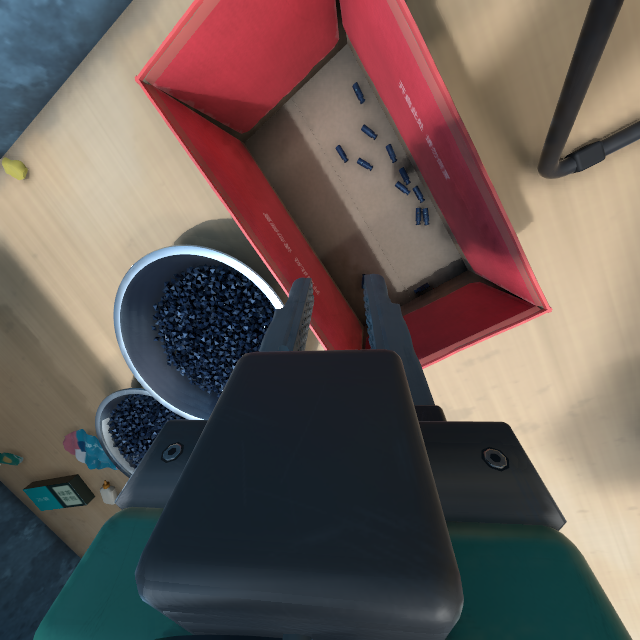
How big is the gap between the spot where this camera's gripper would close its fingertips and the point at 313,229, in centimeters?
26.8

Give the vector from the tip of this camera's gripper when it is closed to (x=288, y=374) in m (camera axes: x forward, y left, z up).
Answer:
(-0.121, 0.017, -0.029)

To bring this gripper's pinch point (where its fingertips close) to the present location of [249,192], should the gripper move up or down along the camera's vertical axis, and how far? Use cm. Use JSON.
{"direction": "up", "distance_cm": 11.5}

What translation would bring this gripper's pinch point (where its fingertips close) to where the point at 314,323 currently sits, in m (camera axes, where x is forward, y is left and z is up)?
(0.096, 0.017, -0.023)

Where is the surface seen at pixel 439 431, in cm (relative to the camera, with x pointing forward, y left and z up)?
(5.9, -2.6, -2.4)

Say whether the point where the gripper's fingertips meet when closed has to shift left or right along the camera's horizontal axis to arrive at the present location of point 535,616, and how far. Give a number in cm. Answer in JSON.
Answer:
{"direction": "right", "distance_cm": 1.6}

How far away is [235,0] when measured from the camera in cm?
19.9

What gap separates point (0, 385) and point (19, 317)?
9.36 inches

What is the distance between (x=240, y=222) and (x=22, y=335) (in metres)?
0.694

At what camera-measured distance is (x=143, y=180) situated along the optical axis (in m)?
0.431

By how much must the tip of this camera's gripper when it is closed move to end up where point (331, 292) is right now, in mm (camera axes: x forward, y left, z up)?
(195, -4, 17)

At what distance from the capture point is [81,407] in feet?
2.107

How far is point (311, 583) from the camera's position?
2.4 centimetres

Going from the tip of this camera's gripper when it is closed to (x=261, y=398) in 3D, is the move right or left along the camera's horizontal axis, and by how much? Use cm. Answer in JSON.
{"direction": "left", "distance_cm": 2.1}

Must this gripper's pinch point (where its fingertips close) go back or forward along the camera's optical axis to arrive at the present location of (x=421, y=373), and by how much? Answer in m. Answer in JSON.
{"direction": "back", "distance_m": 0.079}

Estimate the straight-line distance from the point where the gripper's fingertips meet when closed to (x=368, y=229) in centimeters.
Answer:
26.0

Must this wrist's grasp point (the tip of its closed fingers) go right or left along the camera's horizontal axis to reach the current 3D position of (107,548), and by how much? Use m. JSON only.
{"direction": "left", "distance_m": 0.047}

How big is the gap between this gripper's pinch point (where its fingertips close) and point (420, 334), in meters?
0.164

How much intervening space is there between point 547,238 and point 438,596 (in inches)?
18.47

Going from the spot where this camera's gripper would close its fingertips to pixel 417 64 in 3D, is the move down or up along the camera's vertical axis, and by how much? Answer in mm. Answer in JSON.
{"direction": "up", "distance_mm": 156}
